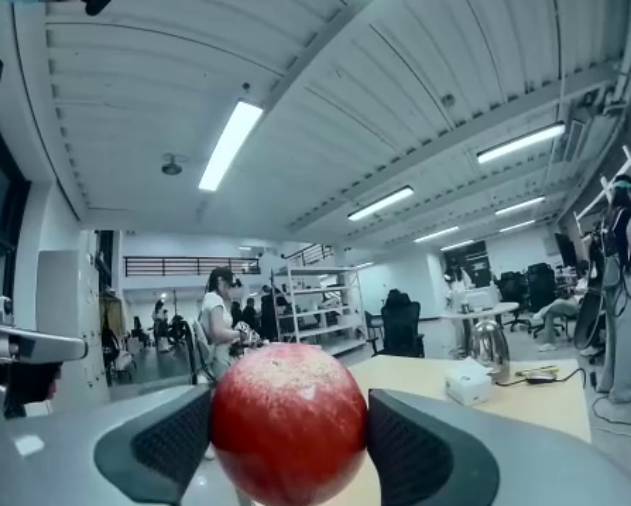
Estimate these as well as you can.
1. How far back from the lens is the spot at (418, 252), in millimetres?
5451 mm.
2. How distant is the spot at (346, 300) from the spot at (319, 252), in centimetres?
215.7 cm.
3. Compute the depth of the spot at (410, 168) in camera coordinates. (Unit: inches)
109.7 in.
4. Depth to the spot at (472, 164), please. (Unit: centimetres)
310.6 cm.
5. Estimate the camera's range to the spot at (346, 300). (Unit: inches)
193.0 in.
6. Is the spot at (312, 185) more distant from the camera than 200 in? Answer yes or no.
No.
